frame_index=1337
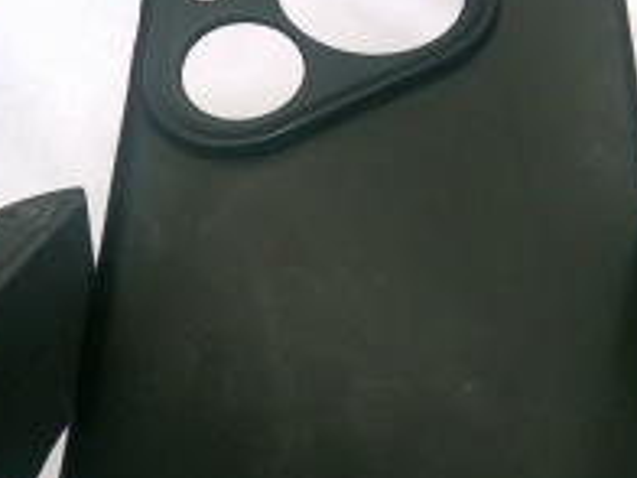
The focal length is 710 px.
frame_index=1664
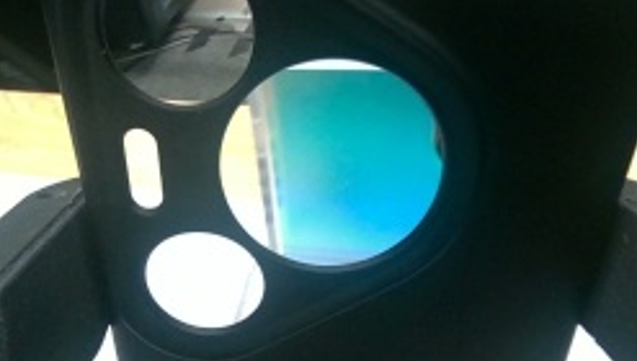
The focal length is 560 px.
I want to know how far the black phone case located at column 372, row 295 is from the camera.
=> 8.8 centimetres
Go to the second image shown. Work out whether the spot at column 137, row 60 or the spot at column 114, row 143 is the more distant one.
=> the spot at column 137, row 60
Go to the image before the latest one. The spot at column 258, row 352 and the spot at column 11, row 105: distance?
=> 19.4 centimetres
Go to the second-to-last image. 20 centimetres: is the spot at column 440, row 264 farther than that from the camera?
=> no
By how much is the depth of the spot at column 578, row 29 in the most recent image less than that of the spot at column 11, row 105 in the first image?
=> 16.6 centimetres
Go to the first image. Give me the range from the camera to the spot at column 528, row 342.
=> 8.7 centimetres
